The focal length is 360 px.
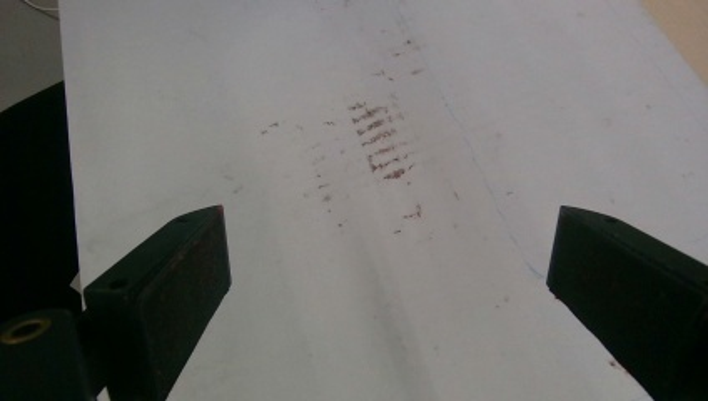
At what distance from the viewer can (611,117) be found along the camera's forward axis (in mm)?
288

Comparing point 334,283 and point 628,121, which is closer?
point 334,283

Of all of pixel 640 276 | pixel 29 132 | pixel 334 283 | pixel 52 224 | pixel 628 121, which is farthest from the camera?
pixel 29 132

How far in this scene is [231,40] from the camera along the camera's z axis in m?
0.322

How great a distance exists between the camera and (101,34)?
33.0 cm

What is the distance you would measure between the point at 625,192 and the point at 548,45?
14.0cm

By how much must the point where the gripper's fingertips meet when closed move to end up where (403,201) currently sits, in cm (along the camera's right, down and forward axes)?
(2.8, -0.6, 15.7)

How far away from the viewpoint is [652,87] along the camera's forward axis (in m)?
0.296

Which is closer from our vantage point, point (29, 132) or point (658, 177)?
point (658, 177)

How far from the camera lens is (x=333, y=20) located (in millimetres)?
326

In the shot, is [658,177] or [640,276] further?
[658,177]

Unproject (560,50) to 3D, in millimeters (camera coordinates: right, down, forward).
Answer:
(178, -128, 310)

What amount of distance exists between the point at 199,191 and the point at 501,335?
239 millimetres

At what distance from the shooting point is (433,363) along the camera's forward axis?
0.233 meters

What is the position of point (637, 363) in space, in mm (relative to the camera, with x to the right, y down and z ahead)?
(56, 32, 71)

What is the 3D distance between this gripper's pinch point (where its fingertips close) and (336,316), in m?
0.152

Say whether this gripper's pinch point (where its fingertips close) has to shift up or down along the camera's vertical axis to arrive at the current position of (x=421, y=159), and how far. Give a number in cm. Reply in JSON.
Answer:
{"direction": "up", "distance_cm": 3.8}

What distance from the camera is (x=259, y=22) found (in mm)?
328

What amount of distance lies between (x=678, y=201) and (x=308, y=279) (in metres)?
0.276

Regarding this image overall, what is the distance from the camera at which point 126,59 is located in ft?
1.048

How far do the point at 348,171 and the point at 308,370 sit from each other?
142mm

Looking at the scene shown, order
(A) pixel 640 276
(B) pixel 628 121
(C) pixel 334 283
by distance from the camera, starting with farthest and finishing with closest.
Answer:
(B) pixel 628 121, (C) pixel 334 283, (A) pixel 640 276

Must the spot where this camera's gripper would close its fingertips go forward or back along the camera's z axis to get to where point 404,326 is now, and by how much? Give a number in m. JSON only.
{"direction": "forward", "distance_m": 0.129}

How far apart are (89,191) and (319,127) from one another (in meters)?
0.186

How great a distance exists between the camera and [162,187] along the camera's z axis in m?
0.279

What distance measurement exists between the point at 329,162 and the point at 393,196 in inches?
2.18

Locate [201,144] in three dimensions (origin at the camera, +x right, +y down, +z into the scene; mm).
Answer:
(-122, -44, 289)
